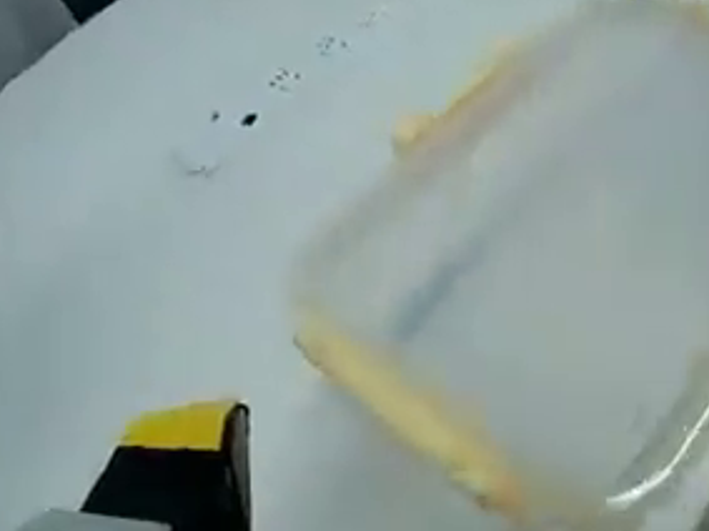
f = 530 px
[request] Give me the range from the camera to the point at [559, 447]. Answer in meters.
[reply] 0.154
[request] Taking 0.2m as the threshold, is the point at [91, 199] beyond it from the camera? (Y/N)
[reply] Y
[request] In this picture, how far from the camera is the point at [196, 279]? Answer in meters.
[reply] 0.260
